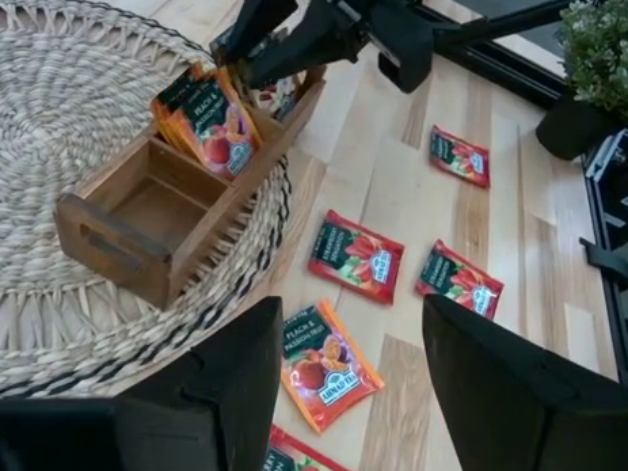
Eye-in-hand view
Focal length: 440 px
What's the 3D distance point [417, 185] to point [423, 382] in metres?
0.201

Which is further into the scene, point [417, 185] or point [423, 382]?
point [417, 185]

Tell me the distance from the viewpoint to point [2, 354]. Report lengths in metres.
0.244

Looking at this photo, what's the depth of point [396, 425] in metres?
0.303

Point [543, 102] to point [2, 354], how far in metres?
0.678

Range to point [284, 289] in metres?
0.333

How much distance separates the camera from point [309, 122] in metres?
0.445

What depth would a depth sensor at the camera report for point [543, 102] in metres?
0.622

